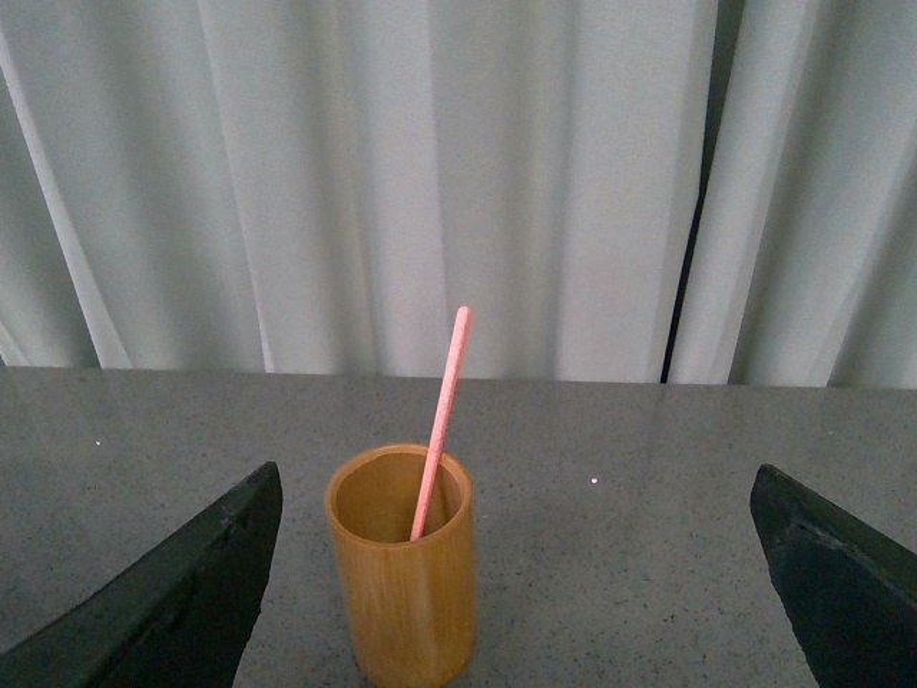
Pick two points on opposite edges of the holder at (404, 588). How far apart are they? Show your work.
Real size ≈ 7.6 cm
Edge pixels: (337, 566), (473, 564)
Size in the image = √((473 - 337)² + (566 - 564)²) = 136 px
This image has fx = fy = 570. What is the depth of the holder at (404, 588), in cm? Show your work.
Distance = focal length × real size / size in the image = 570 × 7.6 / 136 = 31.9 cm
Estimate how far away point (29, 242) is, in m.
0.62
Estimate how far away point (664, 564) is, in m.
0.42
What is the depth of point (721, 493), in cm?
48.9
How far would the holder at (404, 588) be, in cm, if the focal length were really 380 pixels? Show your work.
Distance = focal length × real size / size in the image = 380 × 7.6 / 136 = 21.2 cm
